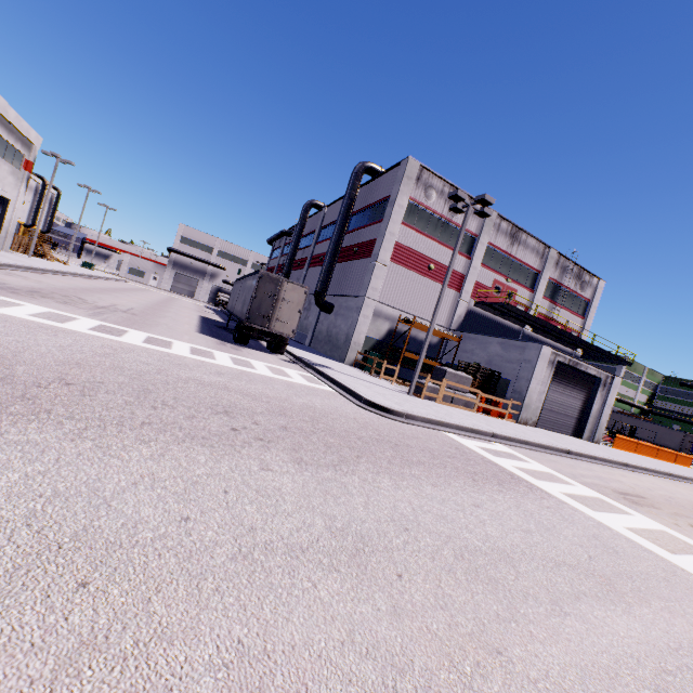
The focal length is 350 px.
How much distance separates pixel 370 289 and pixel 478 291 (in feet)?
32.9

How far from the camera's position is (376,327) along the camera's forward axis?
24.9 meters

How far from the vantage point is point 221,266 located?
3147 inches

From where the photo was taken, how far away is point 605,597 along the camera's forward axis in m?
4.14

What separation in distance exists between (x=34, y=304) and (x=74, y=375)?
7804mm

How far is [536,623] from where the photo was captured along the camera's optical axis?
3.25 m

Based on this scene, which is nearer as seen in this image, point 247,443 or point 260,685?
point 260,685

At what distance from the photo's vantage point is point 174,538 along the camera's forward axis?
2.87 metres

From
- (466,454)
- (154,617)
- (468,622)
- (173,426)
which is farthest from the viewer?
(466,454)

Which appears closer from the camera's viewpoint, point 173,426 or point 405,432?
point 173,426

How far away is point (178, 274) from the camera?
77.8 m

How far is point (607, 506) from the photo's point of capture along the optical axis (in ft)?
28.2

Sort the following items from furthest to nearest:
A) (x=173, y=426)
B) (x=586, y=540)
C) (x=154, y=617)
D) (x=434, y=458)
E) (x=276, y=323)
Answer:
(x=276, y=323) > (x=434, y=458) > (x=586, y=540) > (x=173, y=426) > (x=154, y=617)

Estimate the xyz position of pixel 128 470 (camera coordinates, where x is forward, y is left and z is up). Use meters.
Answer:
(3.63, 2.29, -1.30)

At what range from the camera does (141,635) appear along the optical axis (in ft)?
6.63

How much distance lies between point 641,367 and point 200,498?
9212 centimetres

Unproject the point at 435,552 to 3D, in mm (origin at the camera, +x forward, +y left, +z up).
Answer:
(3928, -1013, -2338)

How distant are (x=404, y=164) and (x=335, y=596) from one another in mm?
26151

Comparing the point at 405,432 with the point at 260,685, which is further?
the point at 405,432

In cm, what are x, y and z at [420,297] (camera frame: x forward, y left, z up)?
(2608, -558, 371)

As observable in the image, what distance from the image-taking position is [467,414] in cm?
1694

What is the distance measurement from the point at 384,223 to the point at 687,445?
52.7m

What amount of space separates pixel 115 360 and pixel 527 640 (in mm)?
8516
